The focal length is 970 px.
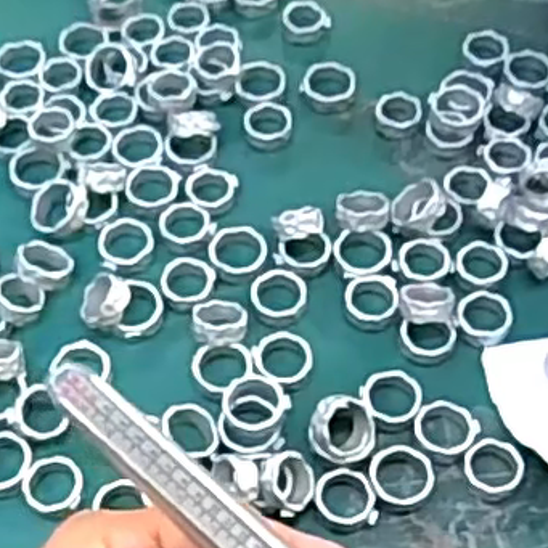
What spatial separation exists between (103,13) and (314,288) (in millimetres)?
174

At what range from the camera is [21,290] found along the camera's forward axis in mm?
373

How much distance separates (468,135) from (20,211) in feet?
0.623

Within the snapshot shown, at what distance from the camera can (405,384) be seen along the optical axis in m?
0.355

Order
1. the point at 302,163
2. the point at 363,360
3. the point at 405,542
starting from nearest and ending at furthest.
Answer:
the point at 405,542 → the point at 363,360 → the point at 302,163

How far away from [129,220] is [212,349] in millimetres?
69

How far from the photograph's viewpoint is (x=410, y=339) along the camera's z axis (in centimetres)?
36.3

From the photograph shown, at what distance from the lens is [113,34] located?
0.453 m

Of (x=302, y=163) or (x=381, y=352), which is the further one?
(x=302, y=163)

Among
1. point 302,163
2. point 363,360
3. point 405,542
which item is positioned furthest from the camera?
point 302,163

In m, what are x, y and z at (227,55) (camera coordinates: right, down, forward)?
(-0.021, -0.095, 0.438)

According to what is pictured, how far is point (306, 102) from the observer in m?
0.438

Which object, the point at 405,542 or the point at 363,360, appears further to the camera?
the point at 363,360

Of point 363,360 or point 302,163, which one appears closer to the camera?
point 363,360

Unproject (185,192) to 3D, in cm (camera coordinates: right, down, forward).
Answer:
(-3.7, -3.3, 40.3)

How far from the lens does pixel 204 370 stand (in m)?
0.360

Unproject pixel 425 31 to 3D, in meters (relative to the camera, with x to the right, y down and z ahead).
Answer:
(0.069, -0.110, 0.461)

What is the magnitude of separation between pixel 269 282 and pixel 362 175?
7.0cm

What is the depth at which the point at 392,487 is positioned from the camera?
33.6 cm

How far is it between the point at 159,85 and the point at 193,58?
22 millimetres

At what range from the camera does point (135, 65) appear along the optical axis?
1.437 ft

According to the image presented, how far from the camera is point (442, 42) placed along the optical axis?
457 millimetres

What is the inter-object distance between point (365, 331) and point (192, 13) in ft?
0.600
